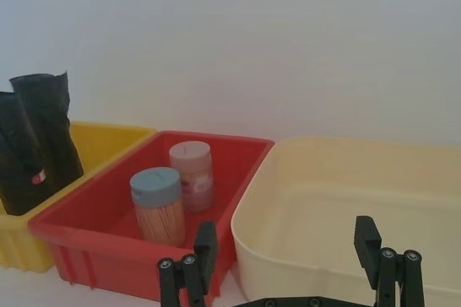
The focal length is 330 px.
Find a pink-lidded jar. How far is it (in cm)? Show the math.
Pixel: (190, 157)
Opposite edges: (188, 142), (198, 211)
Size in the image = √((198 − 188)² + (211 − 142)²) = 70 px
True size ≈ 8.8 cm
Depth = focal length × true size ÷ size in the image = 330 × 8.8 ÷ 70 = 41.5 cm
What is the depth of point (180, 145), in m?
0.415
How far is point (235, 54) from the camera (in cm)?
50.0
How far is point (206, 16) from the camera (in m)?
0.486
